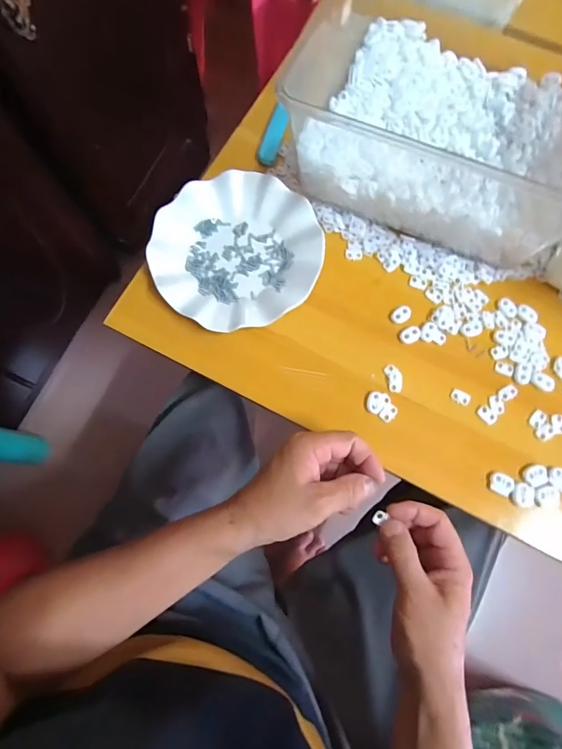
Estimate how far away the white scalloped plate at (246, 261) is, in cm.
45.7
